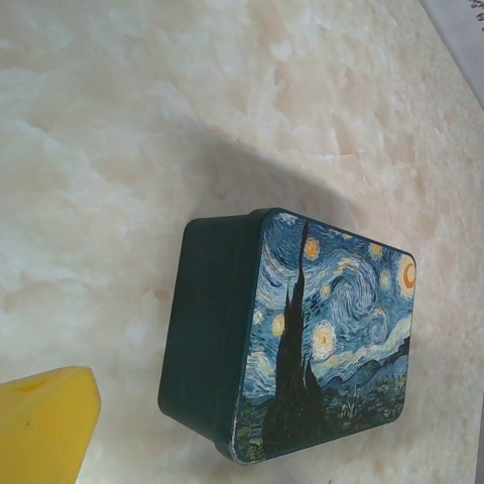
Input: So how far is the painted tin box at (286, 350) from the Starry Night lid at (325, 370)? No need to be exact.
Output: 4 centimetres
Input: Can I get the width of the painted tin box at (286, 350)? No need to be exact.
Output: 13 centimetres
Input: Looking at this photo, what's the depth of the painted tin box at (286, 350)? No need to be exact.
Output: 21 centimetres
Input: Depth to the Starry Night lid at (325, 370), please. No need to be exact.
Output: 23 centimetres
